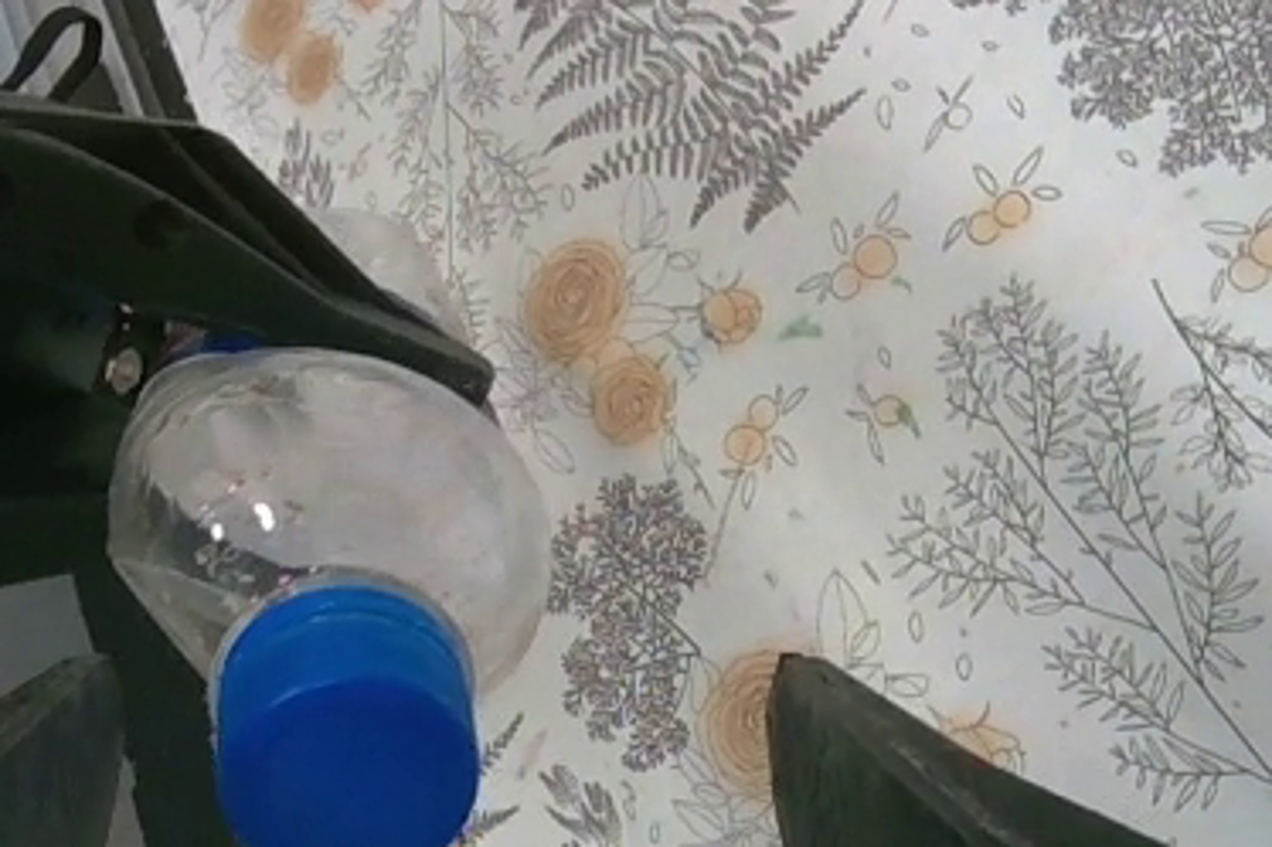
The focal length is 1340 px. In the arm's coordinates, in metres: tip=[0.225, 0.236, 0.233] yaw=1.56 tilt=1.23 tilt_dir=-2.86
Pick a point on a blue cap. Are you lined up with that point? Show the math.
Blue cap: pixel (345, 719)
Spot straight below the gripper: (444, 683)
Error right in the picture ~ -0.006 m
Error up in the picture ~ -0.004 m
Picture right, in the arm's axes = (cos(yaw), sin(yaw)) = (cos(1.56), sin(1.56)) = (0.011, 1.000)
Picture up, in the arm's axes = (-sin(yaw), cos(yaw)) = (-1.000, 0.011)
Move = error right * picture right + error up * picture up = -0.006 * (0.011, 1.000) + (-0.004) * (-1.000, 0.011) = (0.004, -0.006) m
Goal = tip + move = (0.225, 0.236) + (0.004, -0.006) = (0.229, 0.230) m
Length of the move = sqrt(0.004**2 + (-0.006)**2) = 0.007 m
Lined up (within 0.02 m)? 0.007 < 0.02, so yes
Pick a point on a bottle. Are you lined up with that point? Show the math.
Bottle: pixel (324, 528)
Spot straight below the gripper: (444, 683)
Error right in the picture ~ -0.027 m
Error up in the picture ~ 0.024 m
Picture right, in the arm's axes = (cos(yaw), sin(yaw)) = (cos(1.56), sin(1.56)) = (0.011, 1.000)
Picture up, in the arm's axes = (-sin(yaw), cos(yaw)) = (-1.000, 0.011)
Move = error right * picture right + error up * picture up = -0.027 * (0.011, 1.000) + 0.024 * (-1.000, 0.011) = (-0.024, -0.027) m
Goal = tip + move = (0.225, 0.236) + (-0.024, -0.027) = (0.201, 0.209) m
Length of the move = sqrt((-0.024)**2 + (-0.027)**2) = 0.036 m
Lined up (within 0.02 m)? 0.036 >= 0.02, so no
